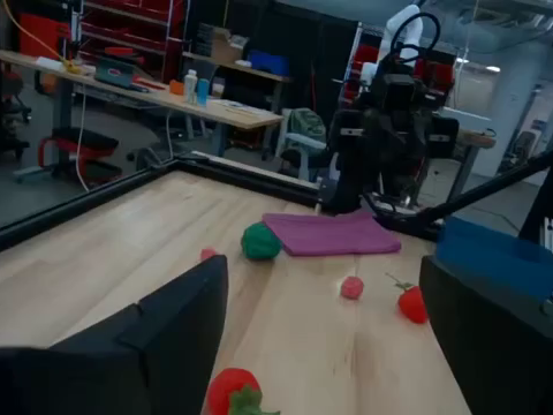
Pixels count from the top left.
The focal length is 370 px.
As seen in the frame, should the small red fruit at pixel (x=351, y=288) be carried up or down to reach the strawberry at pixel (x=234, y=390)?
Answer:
Down.
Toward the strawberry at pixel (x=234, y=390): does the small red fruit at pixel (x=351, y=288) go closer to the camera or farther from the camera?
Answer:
Closer.
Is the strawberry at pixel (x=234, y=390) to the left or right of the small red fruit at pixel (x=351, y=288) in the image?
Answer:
Left.
